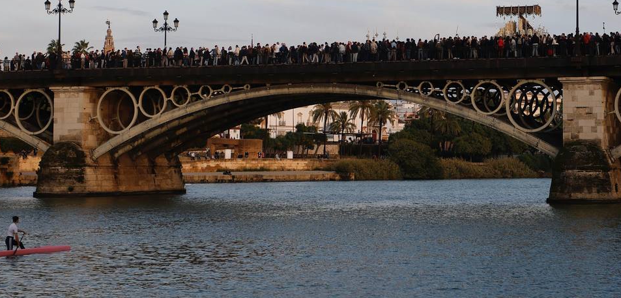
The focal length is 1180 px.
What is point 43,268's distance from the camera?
3580cm

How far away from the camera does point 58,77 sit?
7394 cm

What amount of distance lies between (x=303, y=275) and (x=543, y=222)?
2089 cm

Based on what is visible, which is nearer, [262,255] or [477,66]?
[262,255]

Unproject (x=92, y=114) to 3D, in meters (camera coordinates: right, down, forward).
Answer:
(-13.61, -2.18, 74.73)

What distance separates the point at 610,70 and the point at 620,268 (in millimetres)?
27242

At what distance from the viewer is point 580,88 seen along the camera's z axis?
59334mm

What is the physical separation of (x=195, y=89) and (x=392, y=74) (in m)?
14.5

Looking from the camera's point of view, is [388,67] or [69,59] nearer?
[388,67]

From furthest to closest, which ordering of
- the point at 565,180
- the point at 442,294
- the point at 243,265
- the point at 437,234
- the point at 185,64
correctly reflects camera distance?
the point at 185,64 → the point at 565,180 → the point at 437,234 → the point at 243,265 → the point at 442,294

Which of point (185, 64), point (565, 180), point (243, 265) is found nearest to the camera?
point (243, 265)

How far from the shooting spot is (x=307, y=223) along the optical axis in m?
56.0

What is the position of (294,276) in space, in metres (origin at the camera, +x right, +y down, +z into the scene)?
(-0.45, 3.57, 33.45)

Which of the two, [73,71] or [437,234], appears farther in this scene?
[73,71]

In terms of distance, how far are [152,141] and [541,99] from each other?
995 inches

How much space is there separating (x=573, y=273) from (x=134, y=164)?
5030 cm

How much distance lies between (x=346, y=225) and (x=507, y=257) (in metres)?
17.1

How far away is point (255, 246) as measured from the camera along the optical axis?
141ft

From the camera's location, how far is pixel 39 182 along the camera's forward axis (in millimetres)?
76126

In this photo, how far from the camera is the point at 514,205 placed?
2783 inches

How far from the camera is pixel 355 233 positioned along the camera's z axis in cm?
4951

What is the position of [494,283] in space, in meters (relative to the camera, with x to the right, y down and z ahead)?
(4.85, 3.56, 31.07)

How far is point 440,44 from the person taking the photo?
64.4m
